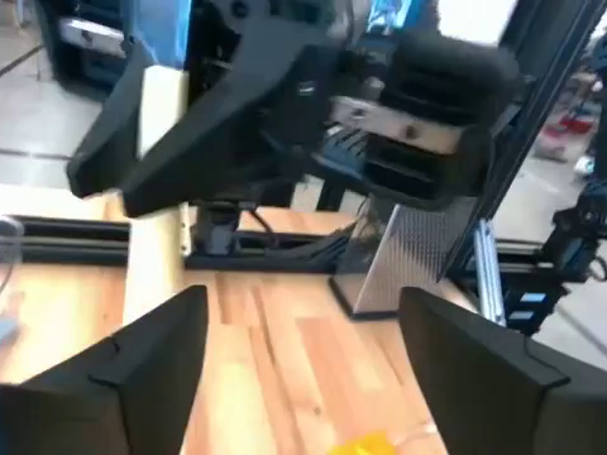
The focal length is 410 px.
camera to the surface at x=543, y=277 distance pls about 690 millimeters
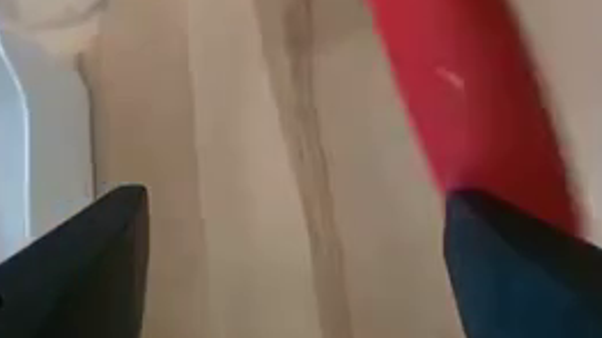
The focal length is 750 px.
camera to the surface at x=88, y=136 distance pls about 329 millimeters
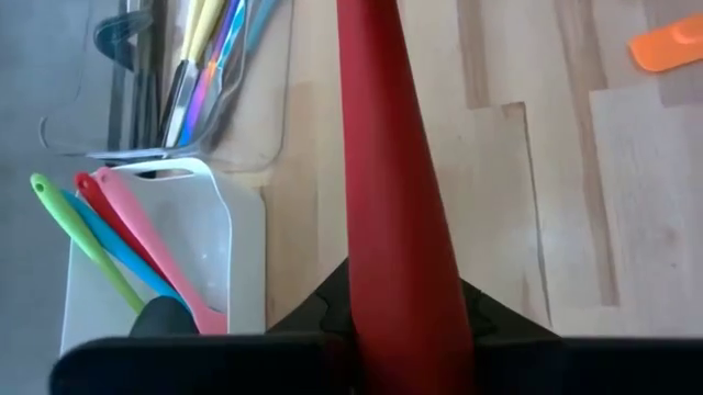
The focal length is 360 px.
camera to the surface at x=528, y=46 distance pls about 279 millimeters
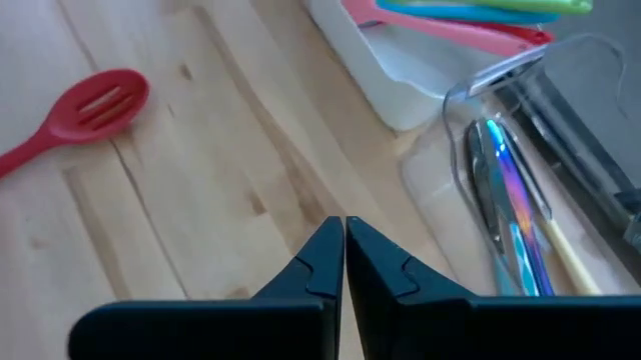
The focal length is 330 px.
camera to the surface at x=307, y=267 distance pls about 70 millimeters
